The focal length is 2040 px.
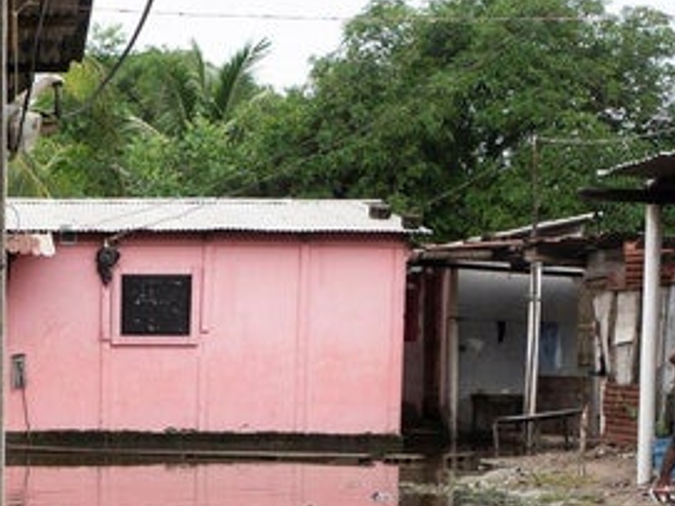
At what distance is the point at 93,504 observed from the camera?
56.4ft

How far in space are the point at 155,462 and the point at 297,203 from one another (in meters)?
5.72

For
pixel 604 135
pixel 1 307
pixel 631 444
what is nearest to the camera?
pixel 1 307

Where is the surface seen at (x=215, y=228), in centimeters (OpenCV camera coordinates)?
(-158, -33, 2681)

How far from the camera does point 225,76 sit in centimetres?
4141

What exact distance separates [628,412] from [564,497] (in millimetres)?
5105

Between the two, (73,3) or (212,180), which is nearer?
(73,3)

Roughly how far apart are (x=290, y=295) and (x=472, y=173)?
9058 mm

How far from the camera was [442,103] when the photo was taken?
3439cm

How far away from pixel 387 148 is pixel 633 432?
41.7 ft

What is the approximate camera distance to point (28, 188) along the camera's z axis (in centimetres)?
3485

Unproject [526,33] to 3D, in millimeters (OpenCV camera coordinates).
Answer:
(3287, -3813, 35249)

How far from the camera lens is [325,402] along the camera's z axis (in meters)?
27.2

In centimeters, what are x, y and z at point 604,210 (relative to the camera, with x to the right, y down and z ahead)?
(461, -73, 3505)

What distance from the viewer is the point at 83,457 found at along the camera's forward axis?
25.0 metres

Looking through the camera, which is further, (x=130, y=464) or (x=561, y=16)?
(x=561, y=16)

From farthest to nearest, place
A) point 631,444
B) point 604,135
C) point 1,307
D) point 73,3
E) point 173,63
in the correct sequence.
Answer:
point 173,63
point 604,135
point 631,444
point 73,3
point 1,307

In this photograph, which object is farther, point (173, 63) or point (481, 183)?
point (173, 63)

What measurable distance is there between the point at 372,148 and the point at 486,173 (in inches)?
79.7

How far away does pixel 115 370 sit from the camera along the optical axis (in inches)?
1085

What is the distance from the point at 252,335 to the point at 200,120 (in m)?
11.4

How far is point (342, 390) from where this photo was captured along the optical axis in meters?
27.2

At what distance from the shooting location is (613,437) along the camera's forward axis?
24.1m
